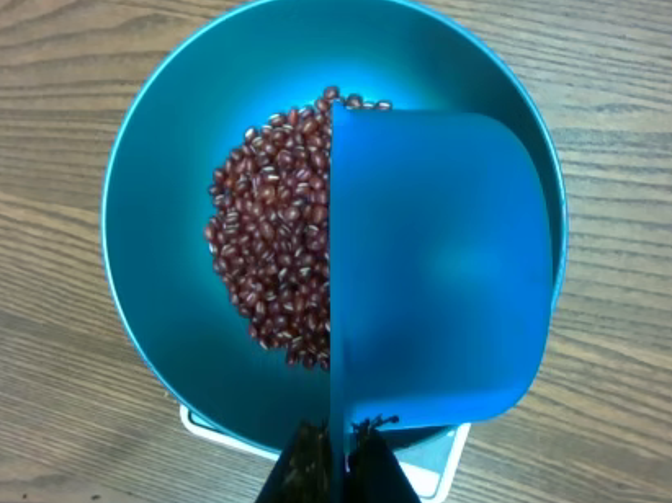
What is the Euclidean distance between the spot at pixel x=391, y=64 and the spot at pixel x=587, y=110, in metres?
0.114 metres.
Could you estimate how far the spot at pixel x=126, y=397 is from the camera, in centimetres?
31.8 centimetres.
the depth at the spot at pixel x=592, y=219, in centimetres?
26.6 centimetres.
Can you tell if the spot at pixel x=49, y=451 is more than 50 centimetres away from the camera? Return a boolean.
False
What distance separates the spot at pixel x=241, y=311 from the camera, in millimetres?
246 millimetres.
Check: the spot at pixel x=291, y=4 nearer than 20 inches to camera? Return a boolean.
True
